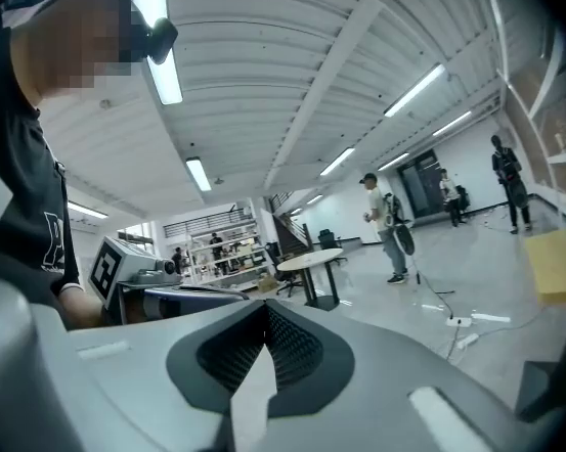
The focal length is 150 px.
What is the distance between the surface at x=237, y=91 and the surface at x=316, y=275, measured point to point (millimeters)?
4058 millimeters

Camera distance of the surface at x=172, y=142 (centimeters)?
159.8 centimeters

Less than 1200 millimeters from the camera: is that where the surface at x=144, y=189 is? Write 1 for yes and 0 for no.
0

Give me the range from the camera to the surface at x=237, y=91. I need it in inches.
57.0 inches

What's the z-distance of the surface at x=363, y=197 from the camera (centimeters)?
526.8 centimeters

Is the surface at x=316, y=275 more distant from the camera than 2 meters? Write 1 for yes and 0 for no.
1

